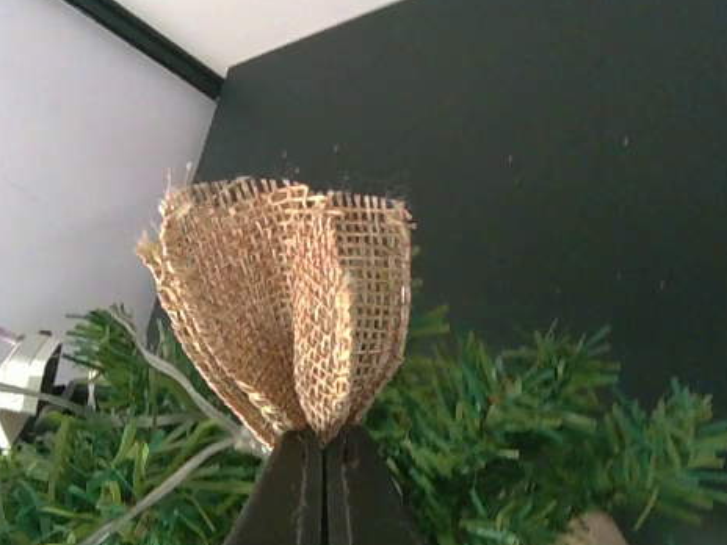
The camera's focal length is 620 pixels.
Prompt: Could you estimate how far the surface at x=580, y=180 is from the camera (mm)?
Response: 480 mm

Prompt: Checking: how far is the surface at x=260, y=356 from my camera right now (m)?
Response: 0.091 m

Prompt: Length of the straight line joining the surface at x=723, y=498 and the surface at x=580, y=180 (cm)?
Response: 23.0 cm

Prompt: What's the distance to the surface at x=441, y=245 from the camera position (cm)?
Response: 54.3 cm

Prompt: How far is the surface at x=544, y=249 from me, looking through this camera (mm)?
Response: 480 mm

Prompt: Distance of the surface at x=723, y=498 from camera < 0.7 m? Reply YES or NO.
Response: YES

